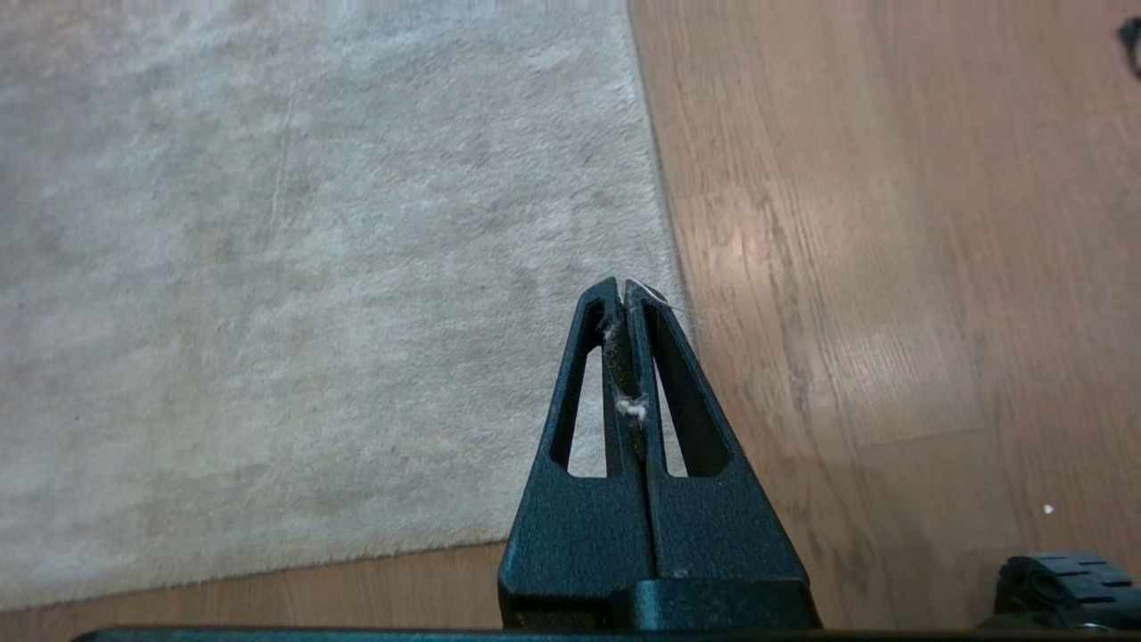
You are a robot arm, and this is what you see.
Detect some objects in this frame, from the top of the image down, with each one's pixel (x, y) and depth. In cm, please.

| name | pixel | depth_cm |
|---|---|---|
| beige rug | [293, 286] | 70.2 |
| black plastic object | [1051, 590] | 46.5 |

